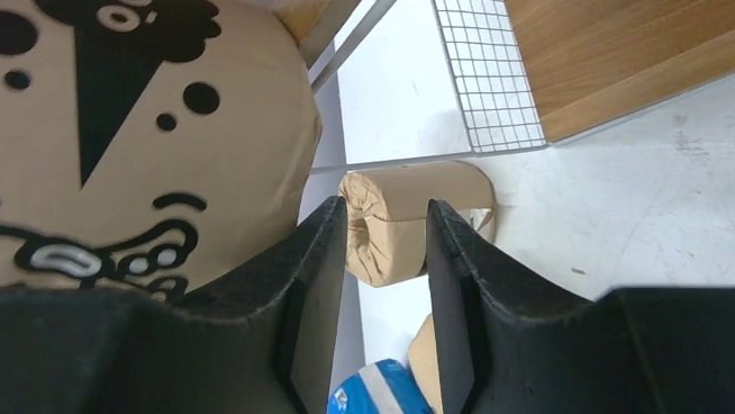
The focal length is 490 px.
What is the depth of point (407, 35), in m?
0.539
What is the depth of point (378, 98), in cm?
60.5
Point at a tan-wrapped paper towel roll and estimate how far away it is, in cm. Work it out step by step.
Location: (387, 194)
Endpoints: (412, 165), (423, 263)
Span in pixels = sqrt((423 - 412)^2 + (263 - 165)^2) = 99 px
True span: about 8.5 cm
Depth = focal length * true span / span in pixels = 490 * 8.5 / 99 = 42.1 cm
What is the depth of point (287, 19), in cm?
14.3
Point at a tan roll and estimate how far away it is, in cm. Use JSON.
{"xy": [424, 357], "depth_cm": 39.0}
